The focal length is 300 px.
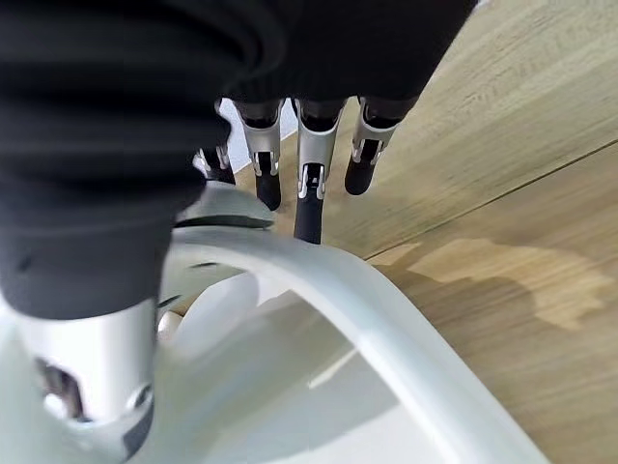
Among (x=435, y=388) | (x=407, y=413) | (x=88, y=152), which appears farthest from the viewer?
(x=407, y=413)

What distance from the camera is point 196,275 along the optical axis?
10.5 centimetres

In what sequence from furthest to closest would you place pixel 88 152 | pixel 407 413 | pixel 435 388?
pixel 407 413 → pixel 435 388 → pixel 88 152

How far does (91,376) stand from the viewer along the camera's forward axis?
6.2cm

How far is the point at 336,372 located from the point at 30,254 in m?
0.129

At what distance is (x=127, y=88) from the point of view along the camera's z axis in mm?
44

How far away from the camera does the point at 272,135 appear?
0.431 ft

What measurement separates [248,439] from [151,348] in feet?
0.341

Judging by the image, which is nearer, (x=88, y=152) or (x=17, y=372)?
(x=88, y=152)

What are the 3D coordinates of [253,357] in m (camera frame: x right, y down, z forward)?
(-0.021, 0.056, 0.155)

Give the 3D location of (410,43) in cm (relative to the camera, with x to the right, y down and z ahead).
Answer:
(2.4, -4.3, 6.4)

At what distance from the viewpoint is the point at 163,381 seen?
15.0cm

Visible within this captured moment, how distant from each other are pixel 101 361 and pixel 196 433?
105 millimetres

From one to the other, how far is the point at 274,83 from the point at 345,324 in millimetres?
60

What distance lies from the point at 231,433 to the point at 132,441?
84mm

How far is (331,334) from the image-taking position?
148 mm

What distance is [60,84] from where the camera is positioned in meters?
0.040

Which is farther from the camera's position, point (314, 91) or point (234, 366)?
point (234, 366)

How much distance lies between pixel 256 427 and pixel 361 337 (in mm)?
103

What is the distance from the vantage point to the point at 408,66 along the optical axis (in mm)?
71

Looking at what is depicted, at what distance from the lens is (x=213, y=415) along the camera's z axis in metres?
0.148

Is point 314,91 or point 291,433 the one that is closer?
point 314,91

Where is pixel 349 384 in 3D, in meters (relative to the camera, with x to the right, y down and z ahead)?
(0.025, 0.064, 0.142)
